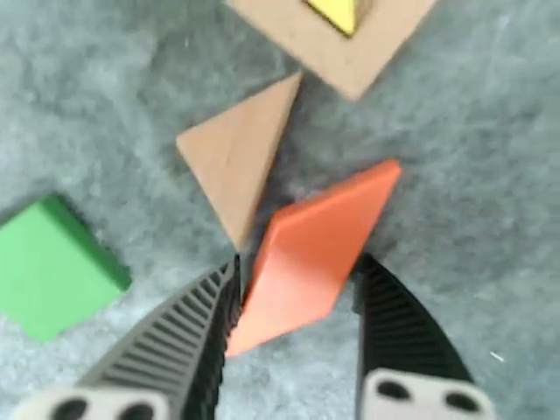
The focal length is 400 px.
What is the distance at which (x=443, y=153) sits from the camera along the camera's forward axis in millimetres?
101

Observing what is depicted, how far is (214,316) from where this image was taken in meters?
0.095

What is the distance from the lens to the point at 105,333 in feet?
0.415

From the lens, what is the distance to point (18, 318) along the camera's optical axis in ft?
0.380

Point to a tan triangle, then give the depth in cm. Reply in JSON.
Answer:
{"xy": [238, 153], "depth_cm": 9.6}

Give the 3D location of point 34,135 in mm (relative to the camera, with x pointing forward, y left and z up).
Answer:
(98, 58, 17)

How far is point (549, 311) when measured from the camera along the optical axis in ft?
0.400

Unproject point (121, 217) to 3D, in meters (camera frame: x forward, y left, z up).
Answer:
(0.107, 0.040, -0.003)

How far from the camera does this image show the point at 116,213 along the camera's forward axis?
0.350 feet

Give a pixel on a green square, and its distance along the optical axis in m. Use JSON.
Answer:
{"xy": [52, 267], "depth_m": 0.108}

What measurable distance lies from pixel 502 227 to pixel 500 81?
40mm

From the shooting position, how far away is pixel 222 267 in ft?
0.365

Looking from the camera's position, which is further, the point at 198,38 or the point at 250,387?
the point at 250,387

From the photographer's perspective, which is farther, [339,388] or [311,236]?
[339,388]

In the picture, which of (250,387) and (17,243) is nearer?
(17,243)

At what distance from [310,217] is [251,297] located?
1.18 inches

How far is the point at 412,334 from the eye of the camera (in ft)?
0.286

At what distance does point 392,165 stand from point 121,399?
0.076m

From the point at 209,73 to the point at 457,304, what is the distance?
0.098 metres
